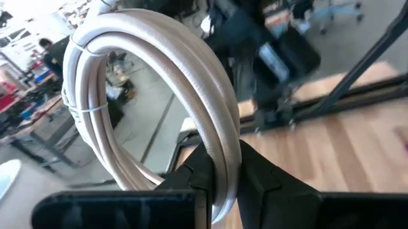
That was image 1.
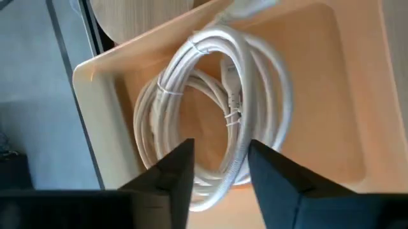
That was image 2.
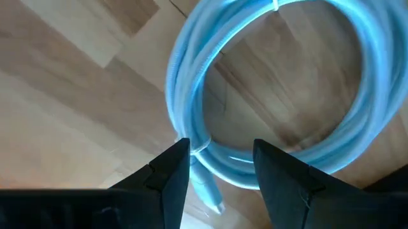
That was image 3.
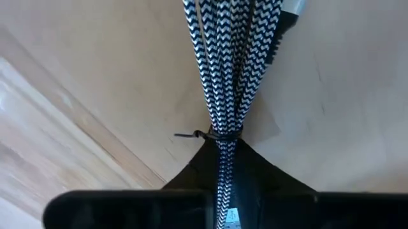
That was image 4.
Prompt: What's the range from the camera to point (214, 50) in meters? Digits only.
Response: 0.07

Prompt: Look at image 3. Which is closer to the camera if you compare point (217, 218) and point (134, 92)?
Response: point (134, 92)

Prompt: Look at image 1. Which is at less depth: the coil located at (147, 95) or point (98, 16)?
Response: point (98, 16)

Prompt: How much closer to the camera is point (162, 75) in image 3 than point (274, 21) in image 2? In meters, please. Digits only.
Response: 0.07

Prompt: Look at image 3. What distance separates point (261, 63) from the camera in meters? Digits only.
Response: 0.12

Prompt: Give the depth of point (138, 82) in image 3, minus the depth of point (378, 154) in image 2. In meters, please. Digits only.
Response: -0.06

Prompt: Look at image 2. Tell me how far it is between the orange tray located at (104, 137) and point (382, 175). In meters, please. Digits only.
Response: 0.28

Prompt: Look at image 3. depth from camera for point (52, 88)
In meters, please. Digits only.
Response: 0.12

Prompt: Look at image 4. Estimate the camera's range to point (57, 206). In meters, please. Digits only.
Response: 0.03

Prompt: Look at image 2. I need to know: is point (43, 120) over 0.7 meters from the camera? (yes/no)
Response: yes

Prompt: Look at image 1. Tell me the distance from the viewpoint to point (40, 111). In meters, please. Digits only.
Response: 3.24

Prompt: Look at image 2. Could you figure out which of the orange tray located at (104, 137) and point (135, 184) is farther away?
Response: orange tray located at (104, 137)

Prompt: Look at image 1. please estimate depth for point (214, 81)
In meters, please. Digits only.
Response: 0.08

